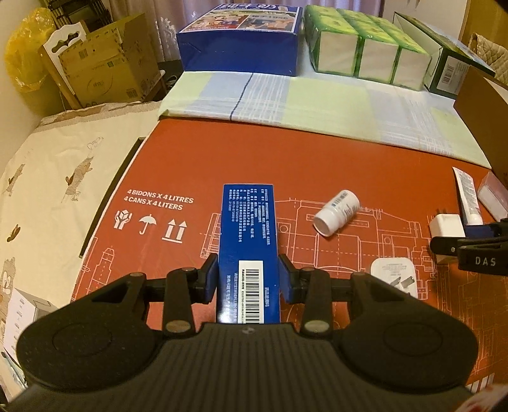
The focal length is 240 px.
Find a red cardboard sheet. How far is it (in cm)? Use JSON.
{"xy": [286, 158], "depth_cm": 28.6}
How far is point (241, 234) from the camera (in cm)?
15.0
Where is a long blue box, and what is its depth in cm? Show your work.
Location: (246, 228)
Edge pixels: (218, 253), (277, 253)
Size in pixels = 277 - 218 = 59 px
Physical size ≈ 3.6 cm
Distance from the camera = focal length * physical size / size in pixels = 240 * 3.6 / 59 = 14.6 cm
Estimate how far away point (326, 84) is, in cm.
37.4
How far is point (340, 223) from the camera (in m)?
0.21
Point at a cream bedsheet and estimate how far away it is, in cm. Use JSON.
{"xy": [63, 177], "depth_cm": 67.4}
